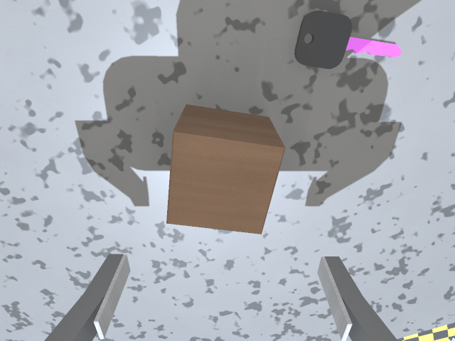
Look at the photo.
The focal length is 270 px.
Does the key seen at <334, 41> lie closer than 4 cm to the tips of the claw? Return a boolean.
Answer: False
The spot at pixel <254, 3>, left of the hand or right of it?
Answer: right
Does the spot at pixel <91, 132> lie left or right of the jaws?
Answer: left
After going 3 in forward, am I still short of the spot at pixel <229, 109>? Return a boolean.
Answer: False
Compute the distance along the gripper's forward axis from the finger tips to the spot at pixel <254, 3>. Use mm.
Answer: 40
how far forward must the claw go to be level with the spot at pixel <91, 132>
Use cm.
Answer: 3.7
